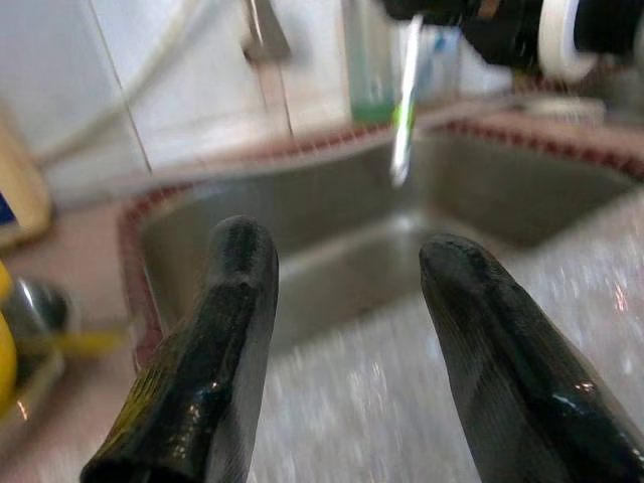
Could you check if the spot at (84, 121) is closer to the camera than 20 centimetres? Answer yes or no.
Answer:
no
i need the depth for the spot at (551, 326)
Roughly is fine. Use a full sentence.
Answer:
Along the camera's viewing axis, the spot at (551, 326) is 7 centimetres out.
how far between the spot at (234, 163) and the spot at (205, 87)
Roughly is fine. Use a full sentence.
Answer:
The segment joining the spot at (234, 163) and the spot at (205, 87) has a length of 10 centimetres.
